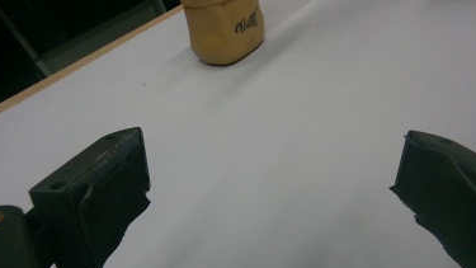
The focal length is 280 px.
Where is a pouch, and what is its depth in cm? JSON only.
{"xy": [225, 29], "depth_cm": 26.4}
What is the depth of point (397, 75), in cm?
22.3
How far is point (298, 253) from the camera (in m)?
0.137
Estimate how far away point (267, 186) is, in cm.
17.1
